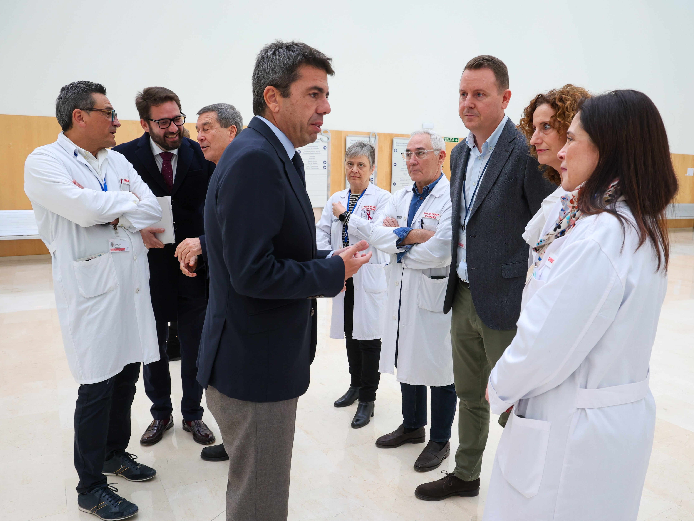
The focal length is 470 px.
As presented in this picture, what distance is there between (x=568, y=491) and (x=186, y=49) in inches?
360

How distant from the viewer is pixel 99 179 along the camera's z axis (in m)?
2.37

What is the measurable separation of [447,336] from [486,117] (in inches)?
48.1

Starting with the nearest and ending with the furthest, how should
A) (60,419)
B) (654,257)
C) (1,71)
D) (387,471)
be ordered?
(654,257) → (387,471) → (60,419) → (1,71)

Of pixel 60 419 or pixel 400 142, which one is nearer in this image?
pixel 60 419

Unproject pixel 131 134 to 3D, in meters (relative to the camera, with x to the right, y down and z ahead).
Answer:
(-3.73, -2.18, 8.31)

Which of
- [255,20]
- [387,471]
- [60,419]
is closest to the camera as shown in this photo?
[387,471]

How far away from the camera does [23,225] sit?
25.8 ft

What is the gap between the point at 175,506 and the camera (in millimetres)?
2311

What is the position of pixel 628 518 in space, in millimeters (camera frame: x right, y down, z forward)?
(753, 691, 1248)

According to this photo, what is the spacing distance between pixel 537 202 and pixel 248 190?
1317mm

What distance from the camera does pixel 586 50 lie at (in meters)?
12.4

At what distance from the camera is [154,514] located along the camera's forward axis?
224cm

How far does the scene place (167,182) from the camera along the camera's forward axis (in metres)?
2.93

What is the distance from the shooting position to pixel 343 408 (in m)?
3.38

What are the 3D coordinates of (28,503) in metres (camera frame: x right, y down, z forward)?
(-1.52, 1.16, 2.30)

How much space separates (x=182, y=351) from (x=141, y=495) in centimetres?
86

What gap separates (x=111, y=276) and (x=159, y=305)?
625mm

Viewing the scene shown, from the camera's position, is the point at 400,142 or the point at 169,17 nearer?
the point at 169,17

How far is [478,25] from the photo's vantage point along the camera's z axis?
35.4 feet

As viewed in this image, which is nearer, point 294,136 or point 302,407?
point 294,136

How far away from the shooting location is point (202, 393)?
327 cm

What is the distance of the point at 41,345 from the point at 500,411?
14.8 ft
